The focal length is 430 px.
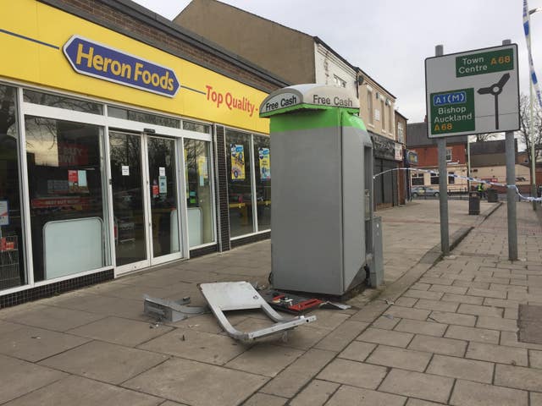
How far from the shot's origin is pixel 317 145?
512cm

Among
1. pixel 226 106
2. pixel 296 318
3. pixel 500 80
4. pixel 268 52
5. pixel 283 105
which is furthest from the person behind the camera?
pixel 268 52

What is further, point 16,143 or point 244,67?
point 244,67

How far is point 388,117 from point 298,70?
11.4 m

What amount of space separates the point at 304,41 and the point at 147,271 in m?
11.8

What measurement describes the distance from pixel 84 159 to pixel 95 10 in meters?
2.20

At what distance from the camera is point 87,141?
639cm

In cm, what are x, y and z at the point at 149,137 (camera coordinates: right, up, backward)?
(-215, 116, -761)

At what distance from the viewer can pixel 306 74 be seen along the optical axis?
632 inches

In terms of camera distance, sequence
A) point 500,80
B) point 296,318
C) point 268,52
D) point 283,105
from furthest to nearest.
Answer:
point 268,52 → point 500,80 → point 283,105 → point 296,318

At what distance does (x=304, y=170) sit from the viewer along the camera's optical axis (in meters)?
5.20

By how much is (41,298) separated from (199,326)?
8.34 ft

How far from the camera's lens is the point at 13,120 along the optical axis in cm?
538

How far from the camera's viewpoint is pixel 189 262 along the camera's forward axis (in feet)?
26.5

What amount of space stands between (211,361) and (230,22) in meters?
16.4

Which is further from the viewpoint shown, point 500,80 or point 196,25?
point 196,25

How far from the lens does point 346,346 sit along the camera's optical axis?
384 cm

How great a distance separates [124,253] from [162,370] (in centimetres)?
397

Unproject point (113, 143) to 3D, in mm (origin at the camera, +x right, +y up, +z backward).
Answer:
(-2502, 951, -6848)

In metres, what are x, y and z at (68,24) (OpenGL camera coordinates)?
(-2.76, 2.44, -5.85)

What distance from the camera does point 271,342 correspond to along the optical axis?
12.9 feet

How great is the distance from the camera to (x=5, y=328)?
4.42 m

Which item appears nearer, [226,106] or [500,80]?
[500,80]
